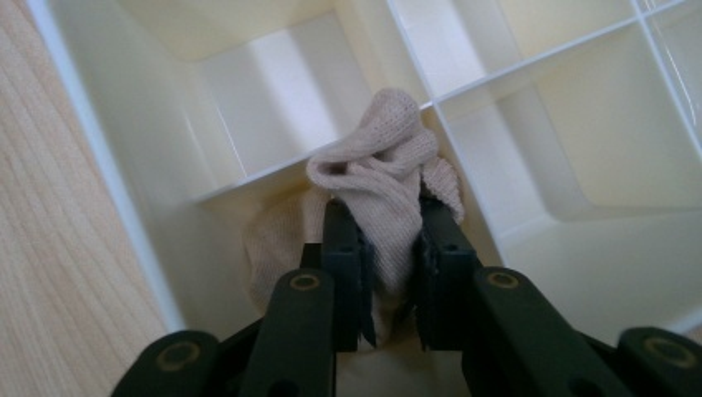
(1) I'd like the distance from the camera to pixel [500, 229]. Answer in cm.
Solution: 14.2cm
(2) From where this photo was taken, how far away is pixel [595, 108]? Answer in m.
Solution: 0.124m
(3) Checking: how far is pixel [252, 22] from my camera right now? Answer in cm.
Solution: 12.5cm
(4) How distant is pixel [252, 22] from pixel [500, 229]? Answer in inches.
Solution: 4.7in
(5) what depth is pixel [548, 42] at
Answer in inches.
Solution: 5.2in
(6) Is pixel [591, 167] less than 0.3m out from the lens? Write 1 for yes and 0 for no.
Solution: 1
